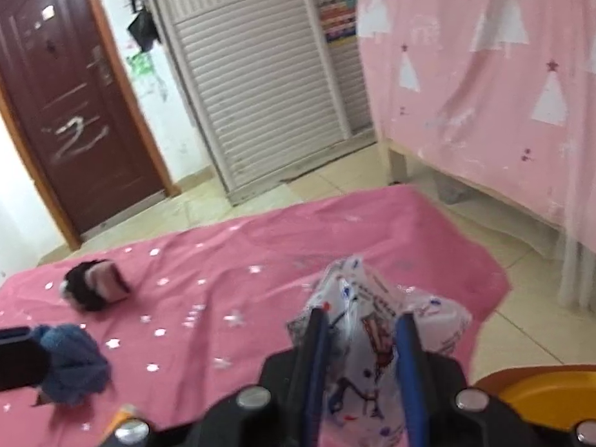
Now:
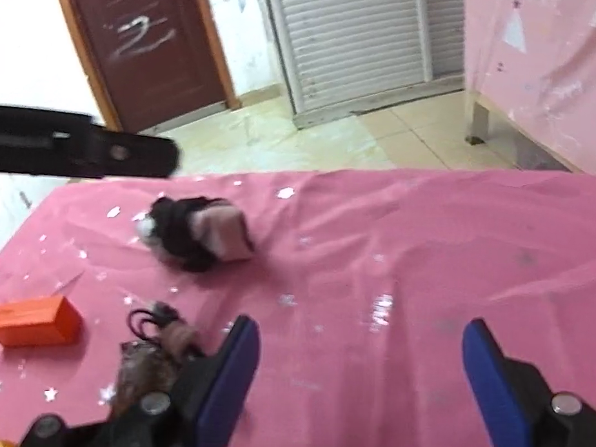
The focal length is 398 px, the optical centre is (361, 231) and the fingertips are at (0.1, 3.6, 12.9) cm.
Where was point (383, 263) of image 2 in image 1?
[203, 285]
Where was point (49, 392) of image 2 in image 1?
[5, 407]
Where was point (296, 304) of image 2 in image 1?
[150, 320]
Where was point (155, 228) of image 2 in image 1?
[67, 286]
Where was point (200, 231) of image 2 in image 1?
[91, 283]
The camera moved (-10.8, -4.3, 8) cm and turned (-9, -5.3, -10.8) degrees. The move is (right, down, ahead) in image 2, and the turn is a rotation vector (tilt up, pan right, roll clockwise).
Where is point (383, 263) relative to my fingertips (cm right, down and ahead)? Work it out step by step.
Same point in image 1: (203, 285)
Lens distortion: too large to triangulate
Depth by eye: about 22.2 cm
Right of the camera = (x - centre x) * depth / focal length = (383 - 361) * 22.2 / 398 = 1.2 cm
Down from the camera = (y - centre y) * depth / focal length = (263 - 231) * 22.2 / 398 = 1.8 cm
From the fingertips = (right, down, depth) - fingertips = (1.2, 1.8, 22.2) - (0.1, 3.6, 12.9) = (1.1, -1.8, 9.3) cm
Between the fingers? no
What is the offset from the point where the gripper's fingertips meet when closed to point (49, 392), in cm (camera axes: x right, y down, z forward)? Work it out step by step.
Same point in image 1: (5, 407)
Lens distortion: large, but it has little effect on this depth
With the camera's turn undone = (5, 407) rotated by (9, 5.3, 10.8) degrees = (61, 270)
Shift in y = 270 - 392 = -122 px
Pixels from centre = 270 - 231 = 39 px
Depth = (focal length * move down - pixels from centre * move ahead) / shift = (398 * (-4.3) - 39 * 8) / (-122) = (-1711.4 - 312) / (-122) = -2023.4 / (-122) = 16.6 cm
Right of the camera: about -18.4 cm
Down from the camera: about 9.5 cm
From the fingertips = (right, down, depth) - fingertips = (-18.4, 9.5, 16.6) - (0.1, 3.6, 12.9) = (-18.5, 5.9, 3.7) cm
Between the fingers? no
